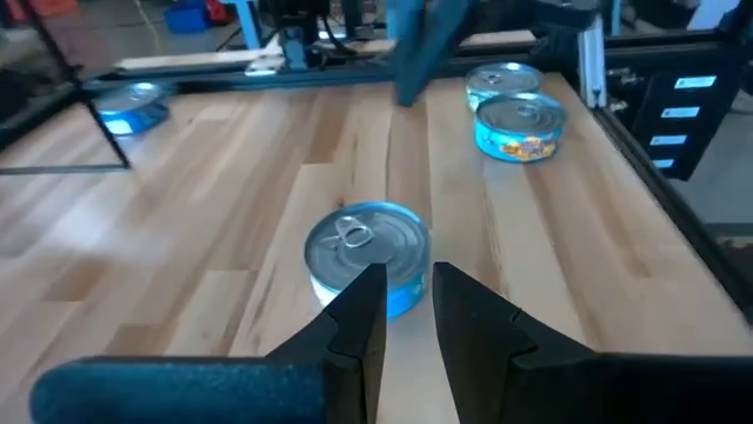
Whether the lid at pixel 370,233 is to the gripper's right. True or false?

False

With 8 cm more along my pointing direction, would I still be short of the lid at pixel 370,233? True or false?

True

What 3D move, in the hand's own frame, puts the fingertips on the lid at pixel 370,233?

1.6 cm left, 3.5 cm down, 12.0 cm forward

